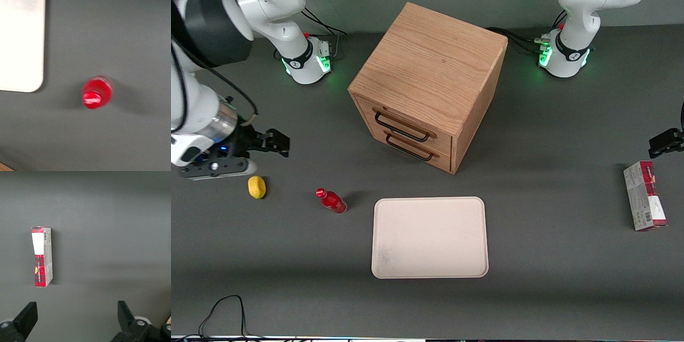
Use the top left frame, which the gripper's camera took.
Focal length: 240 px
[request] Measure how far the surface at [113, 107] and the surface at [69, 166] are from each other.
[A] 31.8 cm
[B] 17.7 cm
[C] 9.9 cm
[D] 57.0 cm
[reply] [B]
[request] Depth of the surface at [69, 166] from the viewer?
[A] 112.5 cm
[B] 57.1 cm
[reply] [B]
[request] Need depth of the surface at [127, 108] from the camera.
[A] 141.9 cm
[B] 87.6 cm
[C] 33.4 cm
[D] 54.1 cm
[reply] [D]
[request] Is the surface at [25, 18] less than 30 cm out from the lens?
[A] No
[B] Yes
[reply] [A]
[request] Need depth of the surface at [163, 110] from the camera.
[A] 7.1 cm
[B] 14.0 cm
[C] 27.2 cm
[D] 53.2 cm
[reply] [D]
